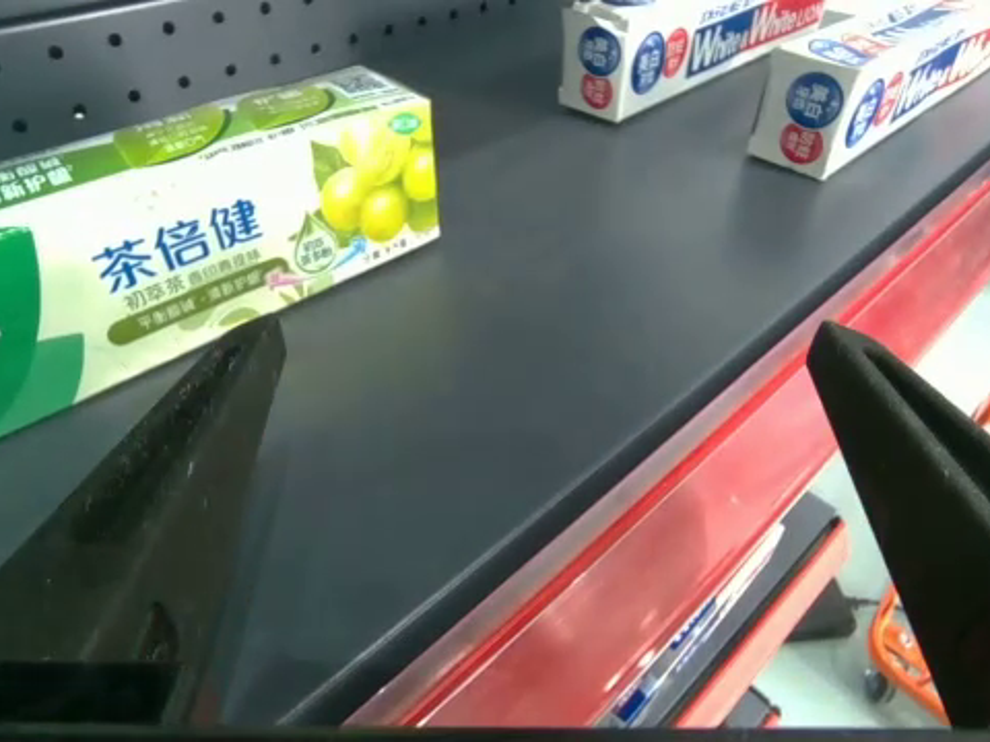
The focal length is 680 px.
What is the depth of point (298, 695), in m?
0.13
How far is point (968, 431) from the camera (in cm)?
9.4
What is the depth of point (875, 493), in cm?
10.4
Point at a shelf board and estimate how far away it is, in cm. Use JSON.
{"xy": [516, 372], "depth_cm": 19.7}
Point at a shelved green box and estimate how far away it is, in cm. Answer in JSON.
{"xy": [122, 289], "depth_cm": 19.2}
